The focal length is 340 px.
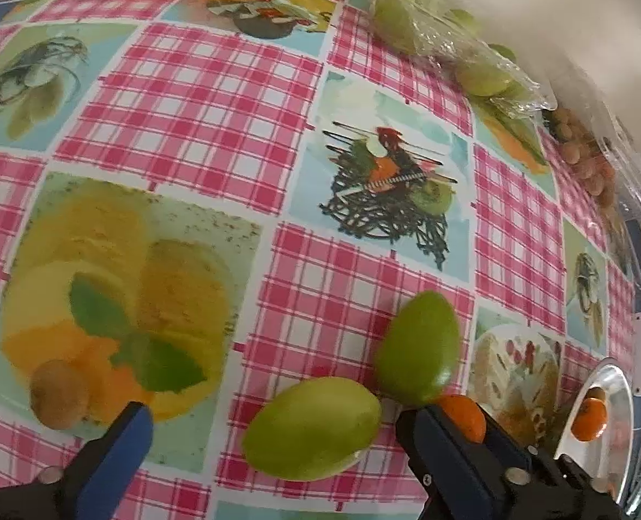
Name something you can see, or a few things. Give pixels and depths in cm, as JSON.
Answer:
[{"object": "small brown fruit", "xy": [59, 399], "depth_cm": 8.3}]

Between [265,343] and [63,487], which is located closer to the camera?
[63,487]

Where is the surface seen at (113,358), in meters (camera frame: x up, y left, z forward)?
(-0.038, 0.084, 0.112)

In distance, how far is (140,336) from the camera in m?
0.119

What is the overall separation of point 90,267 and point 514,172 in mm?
301

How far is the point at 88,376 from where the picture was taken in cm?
10.6

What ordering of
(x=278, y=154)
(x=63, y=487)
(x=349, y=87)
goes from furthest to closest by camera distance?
(x=349, y=87), (x=278, y=154), (x=63, y=487)

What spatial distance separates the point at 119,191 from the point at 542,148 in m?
0.382

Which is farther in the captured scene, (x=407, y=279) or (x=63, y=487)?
(x=407, y=279)

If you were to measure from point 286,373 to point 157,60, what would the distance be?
192mm

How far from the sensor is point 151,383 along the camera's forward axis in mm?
115

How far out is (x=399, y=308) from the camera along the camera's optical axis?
165mm

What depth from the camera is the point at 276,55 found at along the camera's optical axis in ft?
0.615

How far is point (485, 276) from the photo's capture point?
19.6 centimetres

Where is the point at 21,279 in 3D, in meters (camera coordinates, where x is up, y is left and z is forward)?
(-0.003, 0.131, 0.105)

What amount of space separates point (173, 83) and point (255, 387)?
0.550 feet

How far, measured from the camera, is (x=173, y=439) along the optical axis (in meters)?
0.111

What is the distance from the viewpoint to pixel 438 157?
8.26 inches
